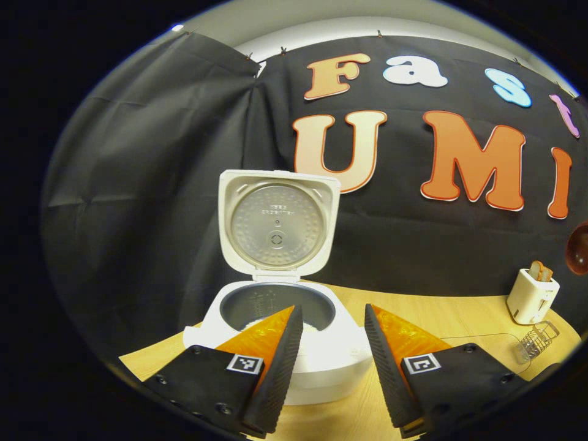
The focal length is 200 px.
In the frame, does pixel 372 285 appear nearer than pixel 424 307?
No

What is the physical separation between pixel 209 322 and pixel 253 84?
113.6 cm

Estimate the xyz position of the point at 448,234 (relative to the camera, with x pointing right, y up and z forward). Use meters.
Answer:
(0.433, -0.046, 0.430)

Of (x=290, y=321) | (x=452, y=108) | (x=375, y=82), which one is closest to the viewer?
(x=290, y=321)

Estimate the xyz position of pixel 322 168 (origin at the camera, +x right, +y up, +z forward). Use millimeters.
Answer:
(86, 188, 600)

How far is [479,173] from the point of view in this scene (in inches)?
13.25

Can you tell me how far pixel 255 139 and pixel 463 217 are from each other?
85.4cm

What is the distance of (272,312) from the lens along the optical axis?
409mm

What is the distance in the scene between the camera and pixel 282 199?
376mm

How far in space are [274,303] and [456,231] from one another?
537 mm

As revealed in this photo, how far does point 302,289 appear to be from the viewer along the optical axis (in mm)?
387

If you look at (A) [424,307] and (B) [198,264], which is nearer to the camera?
(A) [424,307]

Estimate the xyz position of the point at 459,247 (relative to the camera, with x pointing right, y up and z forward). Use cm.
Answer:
(47.9, -9.0, 42.1)

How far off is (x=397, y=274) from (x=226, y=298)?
49.9 cm

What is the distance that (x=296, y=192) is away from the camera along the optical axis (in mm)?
374

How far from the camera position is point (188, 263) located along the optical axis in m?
0.631

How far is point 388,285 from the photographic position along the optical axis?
55.5 centimetres

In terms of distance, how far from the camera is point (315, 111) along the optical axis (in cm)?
59.4

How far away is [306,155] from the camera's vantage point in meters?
0.631

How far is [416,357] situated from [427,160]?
0.540 m

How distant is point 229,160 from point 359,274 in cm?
71.1

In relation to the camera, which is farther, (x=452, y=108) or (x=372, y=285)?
(x=372, y=285)

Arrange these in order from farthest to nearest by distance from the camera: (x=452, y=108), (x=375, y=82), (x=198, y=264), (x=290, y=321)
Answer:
(x=198, y=264), (x=375, y=82), (x=452, y=108), (x=290, y=321)
